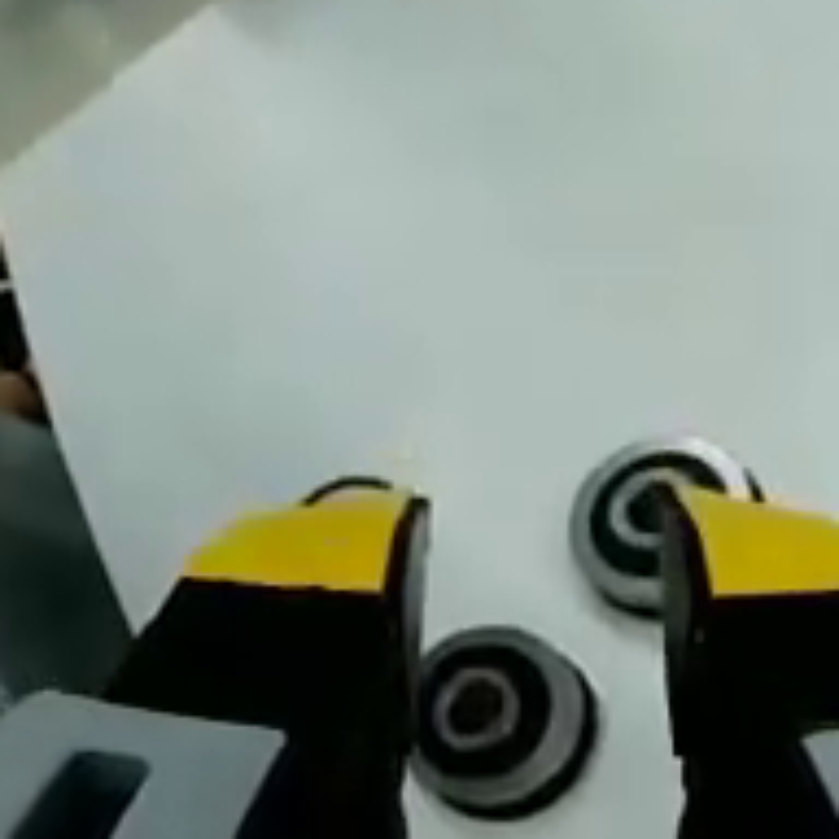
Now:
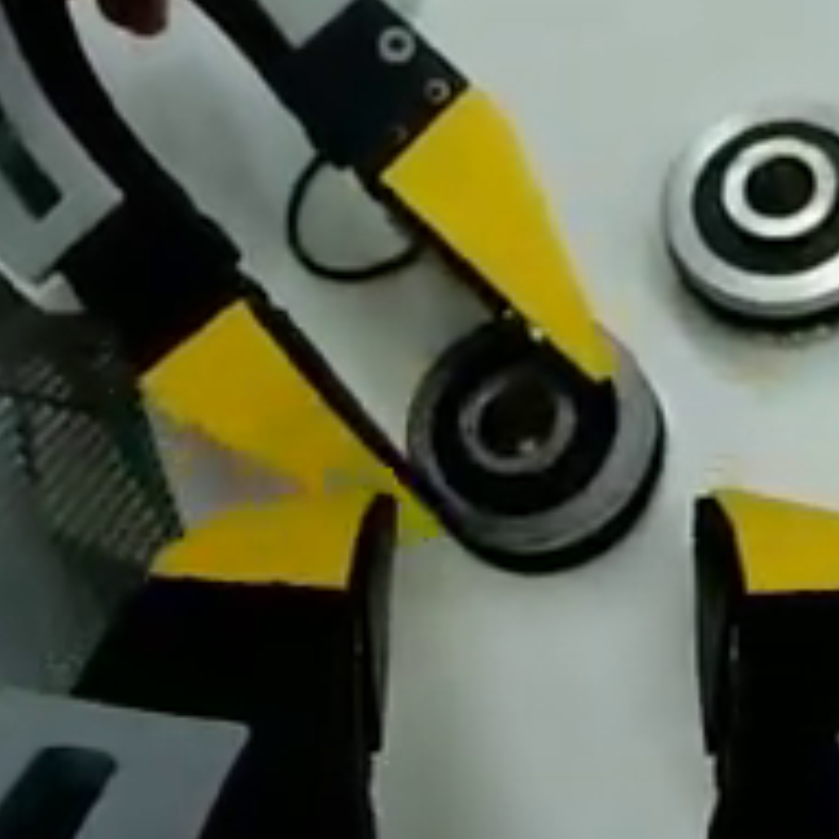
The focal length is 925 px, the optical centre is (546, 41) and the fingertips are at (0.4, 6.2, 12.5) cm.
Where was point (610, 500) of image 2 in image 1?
[551, 754]
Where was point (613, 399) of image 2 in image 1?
[547, 683]
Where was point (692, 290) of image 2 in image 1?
[605, 596]
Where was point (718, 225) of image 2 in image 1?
[615, 541]
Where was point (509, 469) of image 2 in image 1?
[475, 744]
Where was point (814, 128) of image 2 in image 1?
[689, 460]
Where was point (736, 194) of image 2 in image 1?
[623, 515]
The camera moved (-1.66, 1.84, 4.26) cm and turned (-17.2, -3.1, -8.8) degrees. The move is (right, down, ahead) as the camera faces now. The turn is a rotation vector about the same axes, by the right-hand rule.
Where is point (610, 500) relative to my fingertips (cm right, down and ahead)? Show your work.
Match in image 1: (551, 754)
Lens distortion: too large to triangulate
Depth by eye: about 12.7 cm
Right of the camera: about 1.0 cm
Down from the camera: about 6.9 cm
From the fingertips = (right, down, depth) - fingertips = (1.0, 6.9, 12.7) - (0.4, 6.2, 12.5) = (0.6, 0.7, 0.2) cm
If I closed now, would that point be between the fingertips? yes
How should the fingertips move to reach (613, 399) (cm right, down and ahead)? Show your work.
Match in image 1: (547, 683)
Lens distortion: too large to triangulate
Depth by eye: about 13.6 cm
Right of the camera: about 1.0 cm
Down from the camera: about 5.6 cm
From the fingertips = (right, down, depth) - fingertips = (1.0, 5.6, 13.6) - (0.4, 6.2, 12.5) = (0.6, -0.6, 1.1) cm
If I closed now, would that point be between the fingertips? maybe
